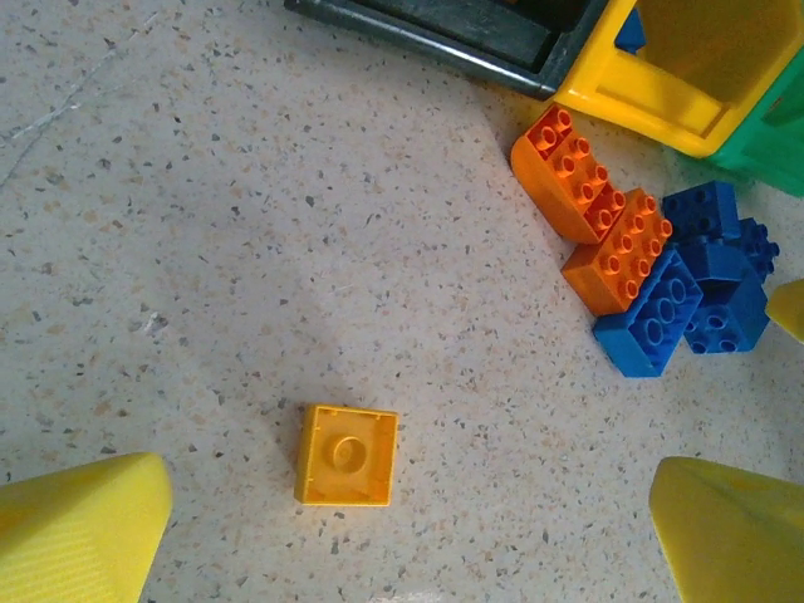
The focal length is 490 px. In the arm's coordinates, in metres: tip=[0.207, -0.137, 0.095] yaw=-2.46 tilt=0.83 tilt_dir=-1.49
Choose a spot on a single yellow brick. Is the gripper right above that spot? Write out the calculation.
Single yellow brick: at (346, 456)
Where the gripper would land: (278, 441)
Error right in the image ≈ 0.020 m
Error up in the image ≈ -0.006 m
Image right, in the arm's axes = (cos(yaw), sin(yaw)) = (cos(-2.46), sin(-2.46)) = (-0.777, -0.630)
Image up, in the arm's axes = (-sin(yaw), cos(yaw)) = (0.630, -0.777)
Move = error right × image right + error up × image up = 0.020 × (-0.777, -0.630) + (-0.006) × (0.630, -0.777) = (-0.019, -0.008) m
Goal = tip + move = (0.207, -0.137) + (-0.019, -0.008) = (0.188, -0.145) m
Length of the move = √((-0.019)² + (-0.008)²) = 0.021 m
Lined up (within 0.02 m)? 0.021 ≥ 0.02, so no
